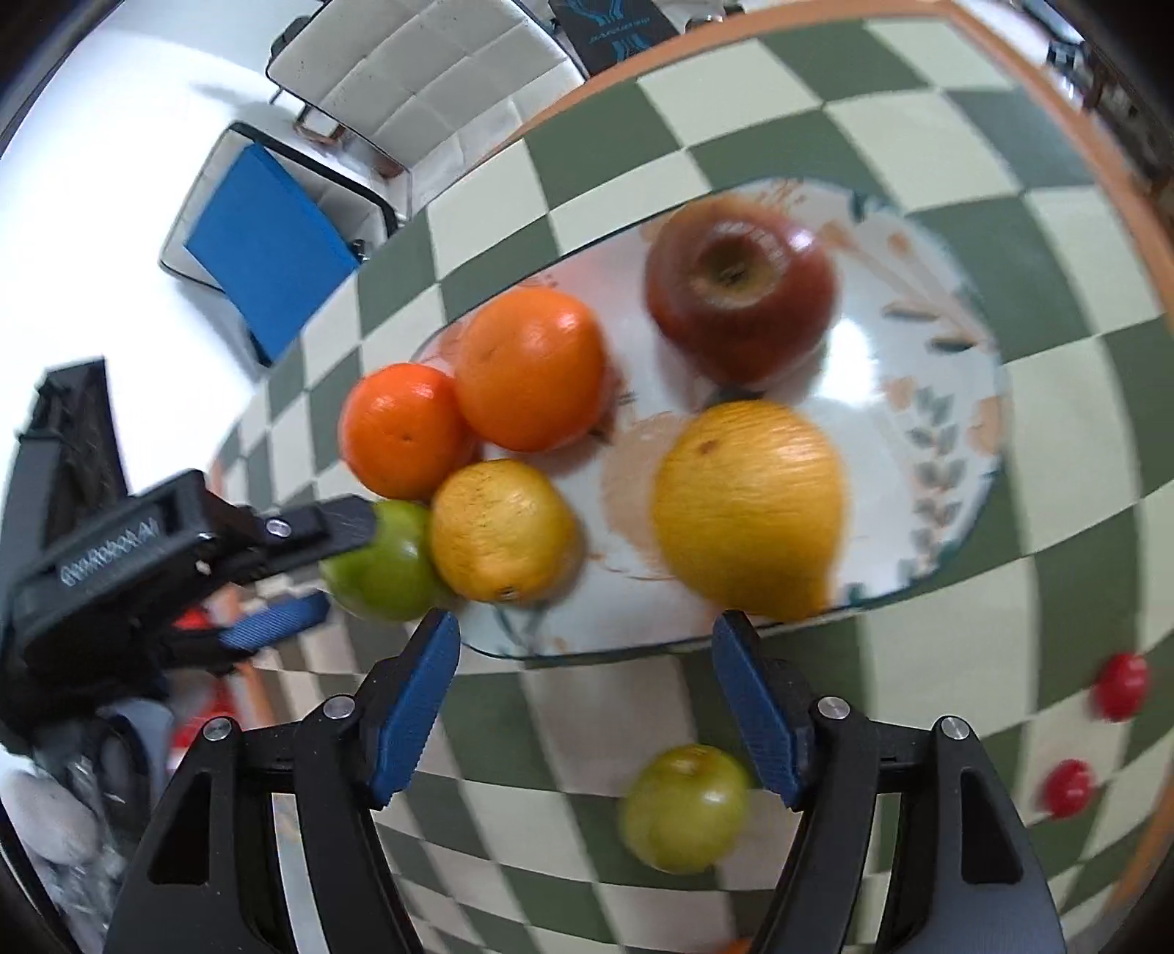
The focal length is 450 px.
[request] Robot gripper fingers open to 1 inch: is the small orange at 532,376 narrow enough to fit between them?
Options: Yes | No
[reply] No
[request] In the image, does the green fruit at 682,813 appear up or down from the small orange at 532,376?
Options: down | up
[reply] down
